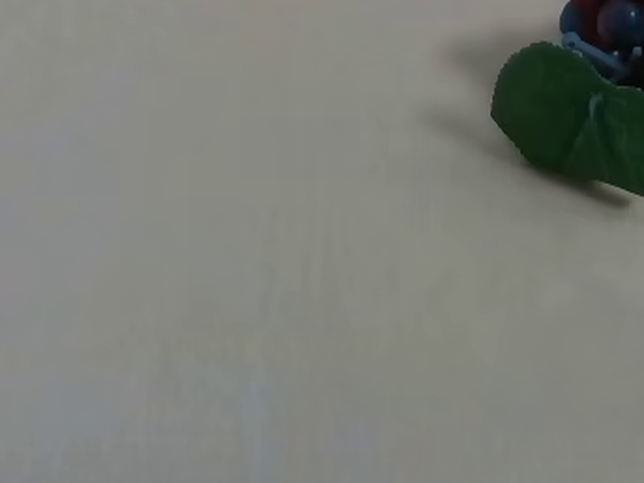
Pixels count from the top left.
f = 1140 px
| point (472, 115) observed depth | 467mm |
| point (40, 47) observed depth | 501mm |
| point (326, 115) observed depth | 471mm |
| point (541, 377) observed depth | 395mm |
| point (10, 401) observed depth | 400mm |
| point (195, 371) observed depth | 404mm |
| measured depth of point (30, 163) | 463mm |
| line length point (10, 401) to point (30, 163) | 107mm |
